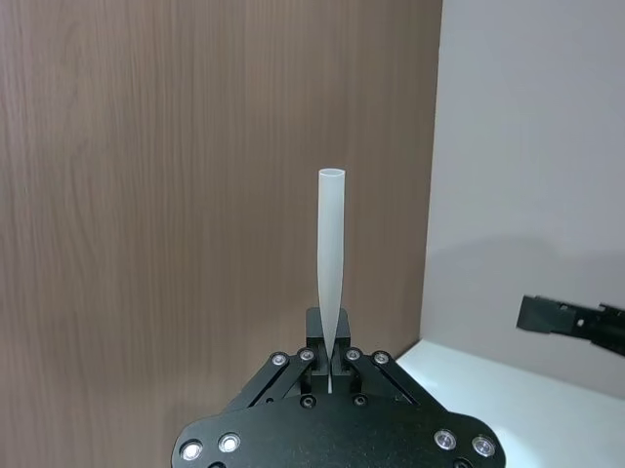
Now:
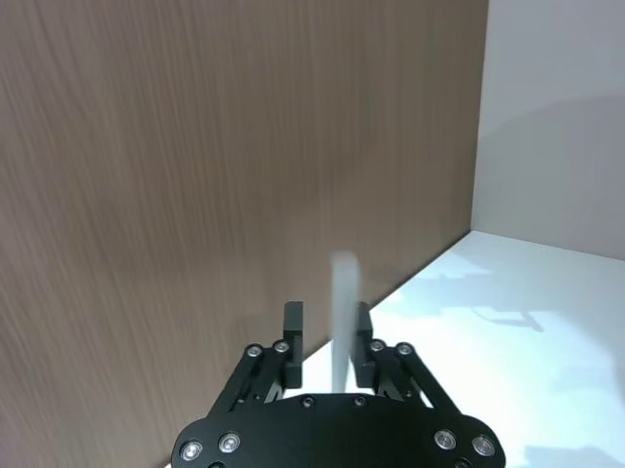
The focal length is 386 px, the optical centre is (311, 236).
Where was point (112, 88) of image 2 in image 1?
[117, 230]
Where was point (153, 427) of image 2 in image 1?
out of view
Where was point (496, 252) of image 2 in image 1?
[443, 362]
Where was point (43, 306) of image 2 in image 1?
[15, 425]
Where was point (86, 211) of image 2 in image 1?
[74, 333]
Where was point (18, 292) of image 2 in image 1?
out of view
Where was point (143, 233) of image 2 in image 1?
[120, 351]
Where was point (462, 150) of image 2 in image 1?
[412, 267]
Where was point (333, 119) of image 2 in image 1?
[298, 246]
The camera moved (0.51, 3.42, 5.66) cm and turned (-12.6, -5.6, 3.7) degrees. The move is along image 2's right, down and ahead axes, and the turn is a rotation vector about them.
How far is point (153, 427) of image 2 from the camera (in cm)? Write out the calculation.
Match in image 1: out of view, so can't triangulate
Estimated depth ≈ 33.3 cm
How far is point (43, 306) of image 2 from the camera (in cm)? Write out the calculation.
Match in image 1: (15, 425)
Lens distortion: small
Without the rotation = (15, 425) rotated by (12.6, 5.6, -3.7) degrees = (99, 335)
Disparity in x = 99 − 43 = 56 px
Pixels from centre = 99 − 311 = -212 px
Depth = (focal length × move right − pixels from centre × move ahead) ÷ disparity = (386 × 0.51 − (-212) × 5.66) ÷ 56 = (196.86 − (-1199.92)) ÷ 56 = 1396.78 ÷ 56 = 24.9 cm
